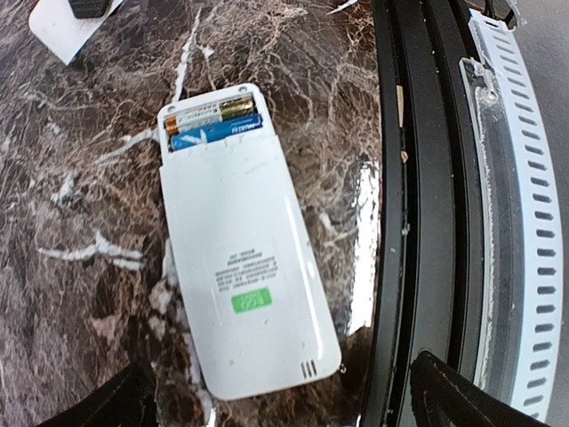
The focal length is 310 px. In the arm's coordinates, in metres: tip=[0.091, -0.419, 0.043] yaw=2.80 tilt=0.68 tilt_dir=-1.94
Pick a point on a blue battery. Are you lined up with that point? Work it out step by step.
Blue battery: at (214, 132)
Spot straight below the gripper: (283, 367)
Gap right in the image ≈ -0.029 m
Gap up in the image ≈ 0.099 m
Image right, in the arm's axes = (cos(yaw), sin(yaw)) = (cos(2.80), sin(2.80)) = (-0.942, 0.335)
Image up, in the arm's axes = (-sin(yaw), cos(yaw)) = (-0.335, -0.942)
Move = gap right × image right + gap up × image up = -0.029 × (-0.942, 0.335) + 0.099 × (-0.335, -0.942) = (-0.006, -0.103) m
Target = tip + move = (0.091, -0.419) + (-0.006, -0.103) = (0.085, -0.522) m
Distance to move = √((-0.006)² + (-0.103)²) = 0.103 m
Lined up (within 0.02 m)? 0.103 ≥ 0.02, so no
